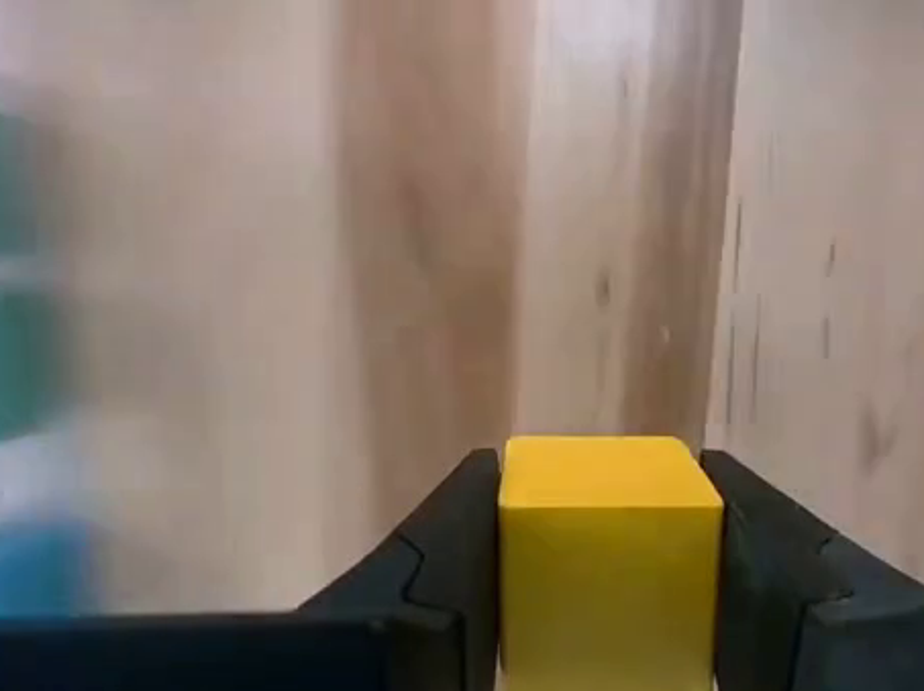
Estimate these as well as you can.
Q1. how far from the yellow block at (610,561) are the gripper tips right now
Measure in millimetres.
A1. 30 millimetres.

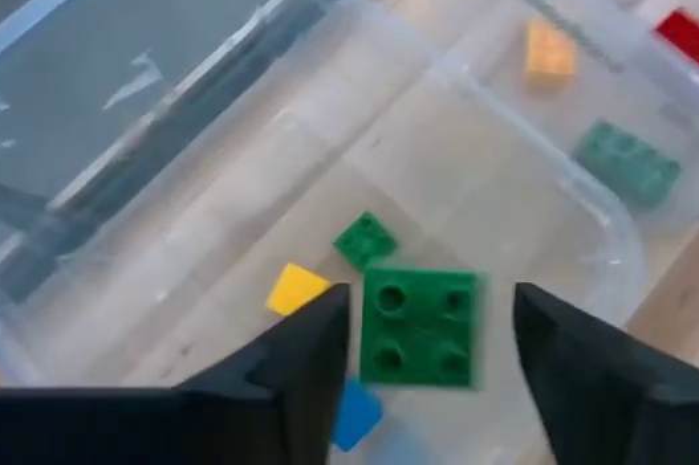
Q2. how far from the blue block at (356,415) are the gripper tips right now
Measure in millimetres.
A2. 174 millimetres.

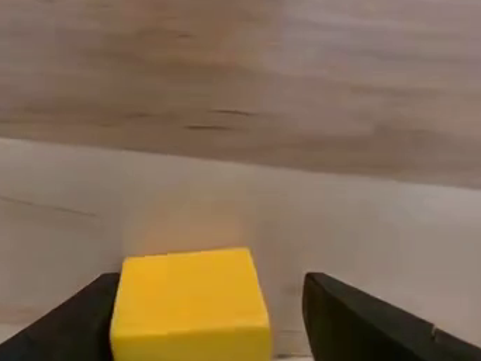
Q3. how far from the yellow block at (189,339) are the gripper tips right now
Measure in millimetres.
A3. 28 millimetres.

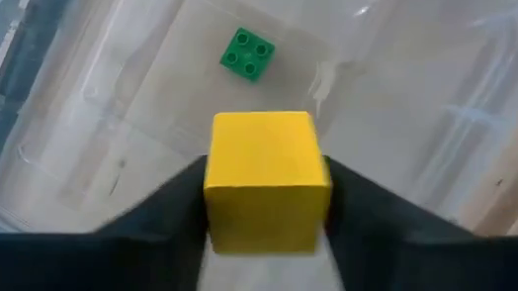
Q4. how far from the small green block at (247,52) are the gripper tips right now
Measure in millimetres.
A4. 154 millimetres.

